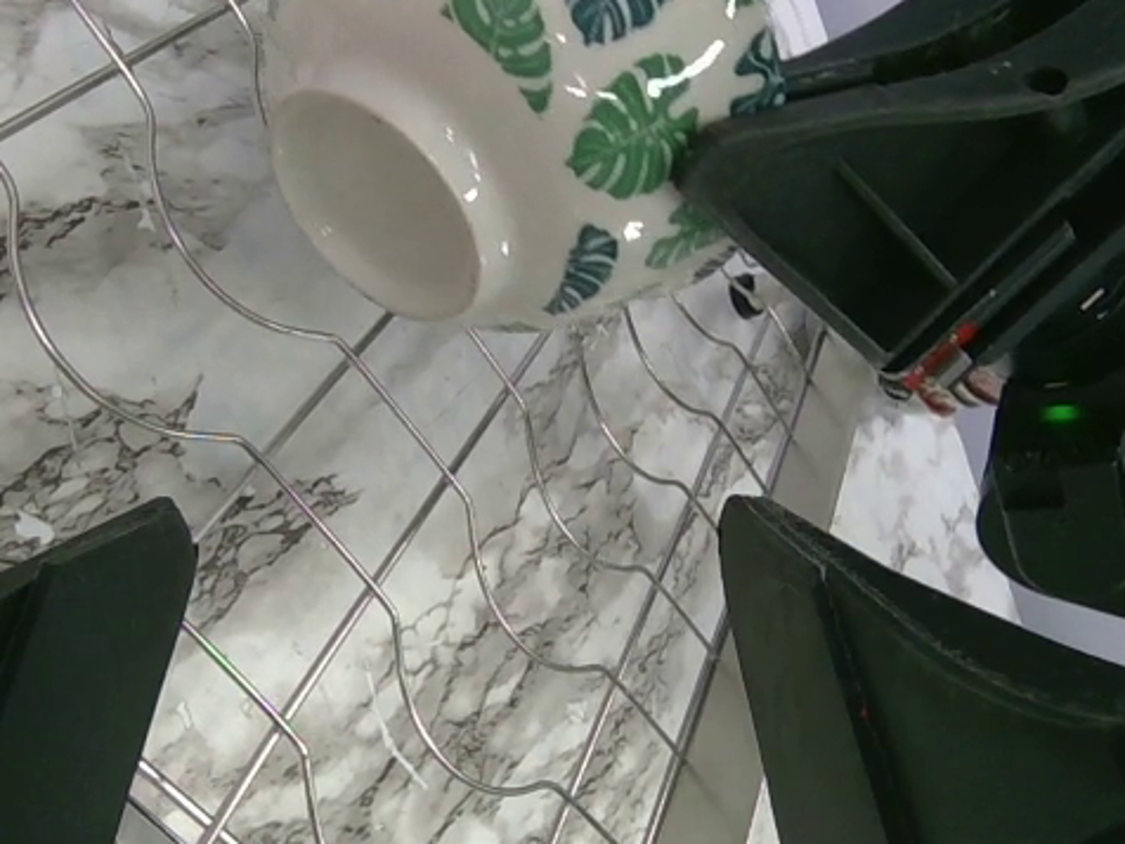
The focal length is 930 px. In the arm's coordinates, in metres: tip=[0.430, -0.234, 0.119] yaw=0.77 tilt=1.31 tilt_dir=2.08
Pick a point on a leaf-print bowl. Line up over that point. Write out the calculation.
Leaf-print bowl: at (516, 10)
Where the gripper would land: (144, 587)
Offset right in the image ≈ -0.011 m (as if seen from straight overhead; perspective puts the point's pixel right of the landing spot)
Offset up in the image ≈ 0.078 m
Image right, in the arm's axes = (cos(yaw), sin(yaw)) = (cos(0.77), sin(0.77)) = (0.718, 0.696)
Image up, in the arm's axes = (-sin(yaw), cos(yaw)) = (-0.696, 0.718)
Move = offset right · image right + offset up · image up = -0.011 · (0.718, 0.696) + 0.078 · (-0.696, 0.718) = (-0.062, 0.048) m
New position = tip + move = (0.430, -0.234) + (-0.062, 0.048) = (0.368, -0.186) m
Distance to move = √((-0.062)² + 0.048²) = 0.078 m
Lined up already (within 0.02 m)? 0.078 ≥ 0.02, so no
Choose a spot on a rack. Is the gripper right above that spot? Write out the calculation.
Rack: at (452, 731)
Where the gripper would land: (144, 587)
Offset right in the image ≈ 0.102 m
Offset up in the image ≈ -0.033 m
Image right, in the arm's axes = (cos(yaw), sin(yaw)) = (cos(0.77), sin(0.77)) = (0.718, 0.696)
Image up, in the arm's axes = (-sin(yaw), cos(yaw)) = (-0.696, 0.718)
Move = offset right · image right + offset up · image up = 0.102 · (0.718, 0.696) + (-0.033) · (-0.696, 0.718) = (0.096, 0.047) m
New position = tip + move = (0.430, -0.234) + (0.096, 0.047) = (0.526, -0.187) m
Distance to move = √(0.096² + 0.047²) = 0.107 m
Lined up (within 0.02 m)? 0.107 ≥ 0.02, so no
